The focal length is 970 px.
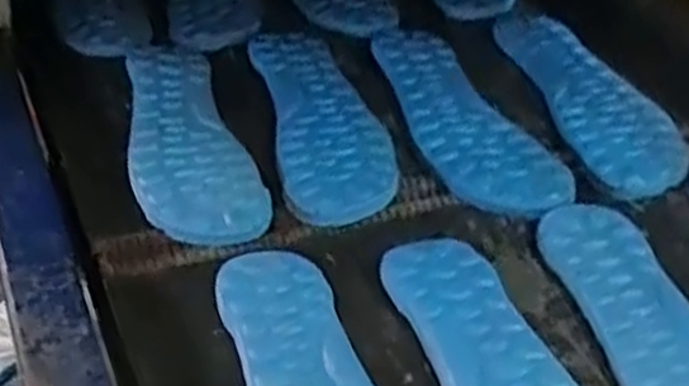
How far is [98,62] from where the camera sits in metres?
0.76

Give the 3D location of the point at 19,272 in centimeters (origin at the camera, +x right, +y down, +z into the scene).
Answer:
(-18.3, 4.4, 52.8)

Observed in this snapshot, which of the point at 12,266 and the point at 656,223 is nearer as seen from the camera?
the point at 12,266

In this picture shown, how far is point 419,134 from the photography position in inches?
26.94

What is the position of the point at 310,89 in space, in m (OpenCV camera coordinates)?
(-0.026, -0.077, 0.730)

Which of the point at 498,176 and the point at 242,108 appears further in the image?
the point at 242,108

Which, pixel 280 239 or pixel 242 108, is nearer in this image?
pixel 280 239

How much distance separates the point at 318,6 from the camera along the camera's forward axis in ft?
2.86

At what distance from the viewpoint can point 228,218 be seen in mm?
576

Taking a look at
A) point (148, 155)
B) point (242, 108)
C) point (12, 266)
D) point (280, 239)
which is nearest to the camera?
point (12, 266)

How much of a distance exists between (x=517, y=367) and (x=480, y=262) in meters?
0.08

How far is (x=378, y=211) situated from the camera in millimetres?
617

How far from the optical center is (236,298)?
1.743 feet

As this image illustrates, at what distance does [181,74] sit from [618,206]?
0.33 meters

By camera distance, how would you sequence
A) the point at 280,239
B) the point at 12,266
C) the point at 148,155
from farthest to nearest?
1. the point at 148,155
2. the point at 280,239
3. the point at 12,266

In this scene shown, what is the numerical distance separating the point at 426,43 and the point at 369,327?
33.4 centimetres

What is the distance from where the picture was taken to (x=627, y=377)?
51.3cm

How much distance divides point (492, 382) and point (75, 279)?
232 mm

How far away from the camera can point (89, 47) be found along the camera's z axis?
0.75m

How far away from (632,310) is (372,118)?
0.23 m

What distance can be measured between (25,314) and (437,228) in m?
0.26

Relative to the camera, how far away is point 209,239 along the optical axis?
57.2cm

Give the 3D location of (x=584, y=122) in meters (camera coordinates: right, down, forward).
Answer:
(0.169, -0.049, 0.718)
